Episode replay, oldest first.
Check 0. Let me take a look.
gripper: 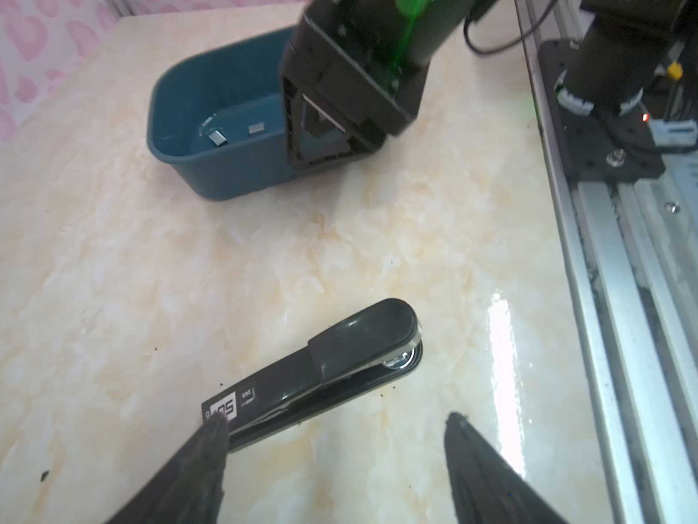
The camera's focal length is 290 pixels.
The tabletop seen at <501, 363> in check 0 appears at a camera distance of 21.0 cm.
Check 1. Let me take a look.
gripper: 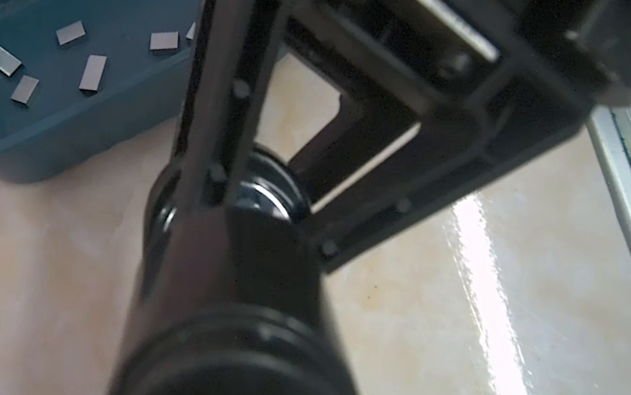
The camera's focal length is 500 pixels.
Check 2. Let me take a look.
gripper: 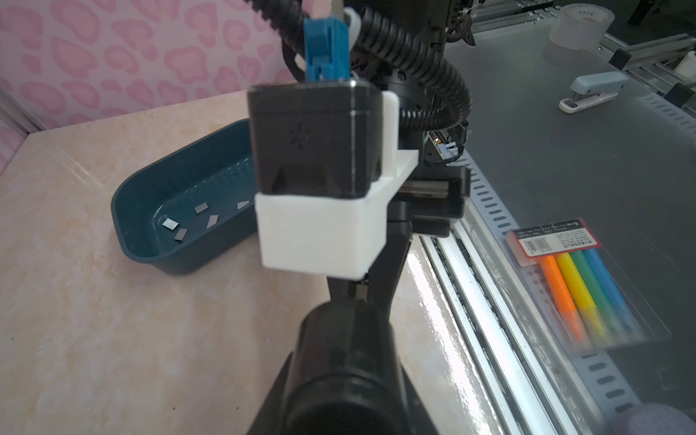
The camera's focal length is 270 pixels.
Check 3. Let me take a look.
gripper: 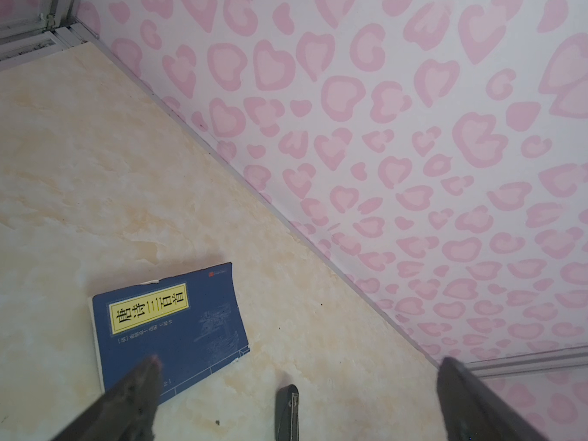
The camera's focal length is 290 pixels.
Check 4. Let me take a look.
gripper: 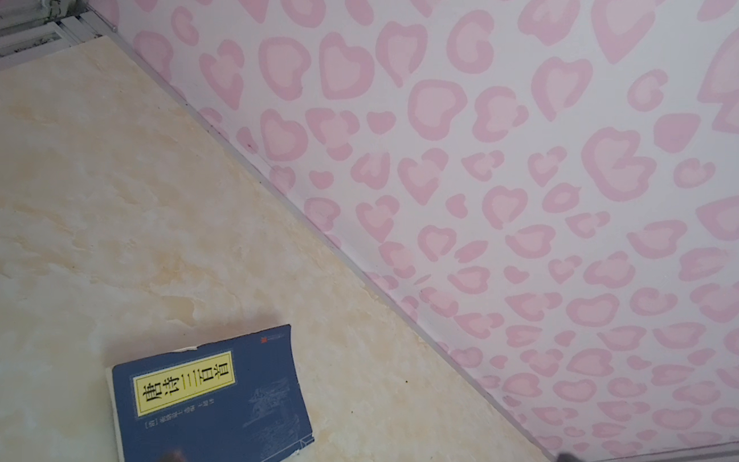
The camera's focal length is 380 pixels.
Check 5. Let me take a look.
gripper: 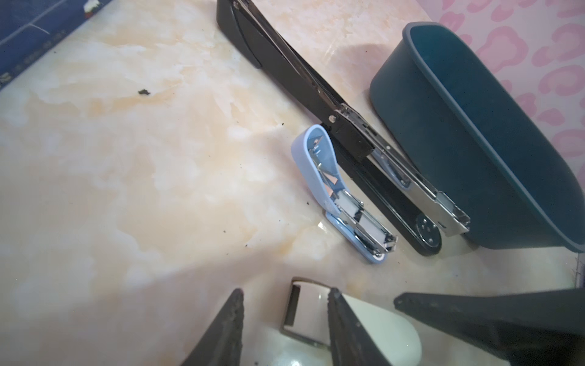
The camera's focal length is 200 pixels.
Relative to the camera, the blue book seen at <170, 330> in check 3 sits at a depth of 36.8 cm.
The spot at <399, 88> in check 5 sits 21.1 cm from the camera.
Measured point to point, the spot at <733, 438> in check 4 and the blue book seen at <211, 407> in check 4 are 89.3 cm apart.
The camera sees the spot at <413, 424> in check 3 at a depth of 66.2 cm.
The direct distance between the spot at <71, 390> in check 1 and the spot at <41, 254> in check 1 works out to 7.3 cm.
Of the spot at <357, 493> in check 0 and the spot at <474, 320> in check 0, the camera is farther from the spot at <474, 320> in check 0.
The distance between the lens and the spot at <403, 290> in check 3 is 72.4 cm.
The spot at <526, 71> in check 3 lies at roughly 39.4 cm from the camera.
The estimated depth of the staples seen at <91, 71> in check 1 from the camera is 29.9 cm.
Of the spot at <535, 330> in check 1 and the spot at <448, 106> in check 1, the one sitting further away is the spot at <535, 330> in check 1.
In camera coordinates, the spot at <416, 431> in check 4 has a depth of 54.9 cm.
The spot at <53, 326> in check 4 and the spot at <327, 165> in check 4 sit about 36.3 cm from each other.
